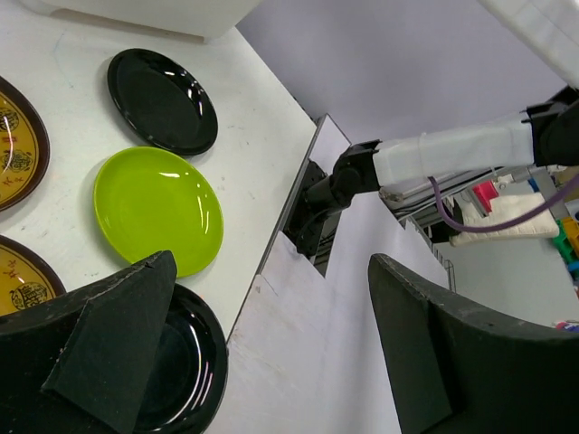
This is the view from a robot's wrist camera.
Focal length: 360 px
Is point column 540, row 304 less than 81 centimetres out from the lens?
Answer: No
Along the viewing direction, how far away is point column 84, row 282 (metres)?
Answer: ~0.310 metres
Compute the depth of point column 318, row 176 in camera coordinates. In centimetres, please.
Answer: ~67.3 centimetres
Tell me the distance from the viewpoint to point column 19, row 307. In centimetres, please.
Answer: ~26.6 centimetres
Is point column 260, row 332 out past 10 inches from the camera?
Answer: Yes
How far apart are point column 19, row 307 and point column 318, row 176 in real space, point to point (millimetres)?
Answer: ~509 millimetres
